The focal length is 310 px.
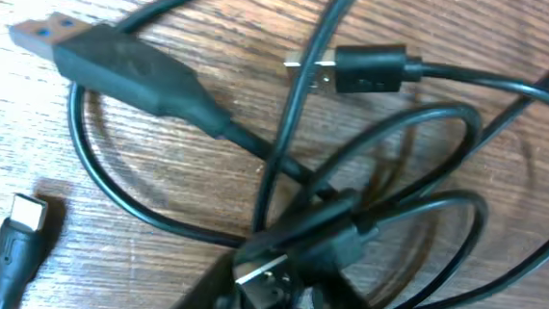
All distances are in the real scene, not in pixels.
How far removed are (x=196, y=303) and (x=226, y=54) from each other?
0.205ft

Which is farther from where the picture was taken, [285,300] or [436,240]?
[436,240]

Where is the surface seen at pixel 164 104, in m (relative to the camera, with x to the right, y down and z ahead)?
(-0.025, -0.011, 0.072)

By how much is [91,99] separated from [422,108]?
0.097 metres

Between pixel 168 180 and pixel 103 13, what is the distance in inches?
1.80

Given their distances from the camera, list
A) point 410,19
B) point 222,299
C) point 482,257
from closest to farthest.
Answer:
point 222,299, point 410,19, point 482,257

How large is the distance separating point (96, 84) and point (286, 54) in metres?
0.049

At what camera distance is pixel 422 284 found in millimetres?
117

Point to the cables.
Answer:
(326, 224)

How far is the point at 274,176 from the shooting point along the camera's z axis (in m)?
0.093

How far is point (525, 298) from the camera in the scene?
0.428 feet

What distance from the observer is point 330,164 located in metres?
0.097

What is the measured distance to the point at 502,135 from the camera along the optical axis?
4.37 inches

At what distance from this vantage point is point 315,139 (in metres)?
0.096

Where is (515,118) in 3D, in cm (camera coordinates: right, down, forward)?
(8.7, -1.3, 11.1)

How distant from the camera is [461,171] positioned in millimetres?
110

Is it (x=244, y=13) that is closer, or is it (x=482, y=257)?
(x=244, y=13)

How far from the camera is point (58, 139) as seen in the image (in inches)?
3.21
